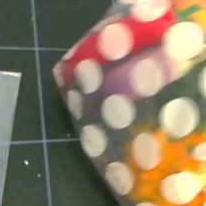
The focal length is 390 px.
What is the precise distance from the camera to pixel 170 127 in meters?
0.30

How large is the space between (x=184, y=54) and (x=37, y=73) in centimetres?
19.1

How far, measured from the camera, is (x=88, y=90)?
34.0 centimetres

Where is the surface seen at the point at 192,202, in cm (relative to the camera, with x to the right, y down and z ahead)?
(7.0, 7.7, 30.6)

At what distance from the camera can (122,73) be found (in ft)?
1.03

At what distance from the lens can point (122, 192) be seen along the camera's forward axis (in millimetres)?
341

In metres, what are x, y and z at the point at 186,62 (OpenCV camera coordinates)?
(0.061, -0.030, 0.283)

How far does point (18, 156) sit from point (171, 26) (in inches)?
7.63

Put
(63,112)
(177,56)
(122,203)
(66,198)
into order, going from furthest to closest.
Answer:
(63,112)
(66,198)
(122,203)
(177,56)

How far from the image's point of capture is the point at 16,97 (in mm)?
403

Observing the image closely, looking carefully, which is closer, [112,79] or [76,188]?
[112,79]

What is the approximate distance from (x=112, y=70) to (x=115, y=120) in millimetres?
42

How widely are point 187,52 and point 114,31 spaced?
6.8cm

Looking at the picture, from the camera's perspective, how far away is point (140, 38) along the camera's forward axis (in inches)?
11.95

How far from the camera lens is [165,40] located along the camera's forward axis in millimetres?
291

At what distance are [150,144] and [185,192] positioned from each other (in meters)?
0.04

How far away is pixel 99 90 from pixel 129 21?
64mm

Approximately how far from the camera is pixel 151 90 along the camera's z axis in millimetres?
301

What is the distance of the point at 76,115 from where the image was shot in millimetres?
362

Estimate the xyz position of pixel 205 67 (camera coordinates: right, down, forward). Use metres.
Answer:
(0.073, -0.026, 0.276)

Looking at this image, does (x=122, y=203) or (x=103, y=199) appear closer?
(x=122, y=203)

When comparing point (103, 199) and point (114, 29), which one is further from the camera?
point (103, 199)

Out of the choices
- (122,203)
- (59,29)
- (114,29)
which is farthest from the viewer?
(59,29)
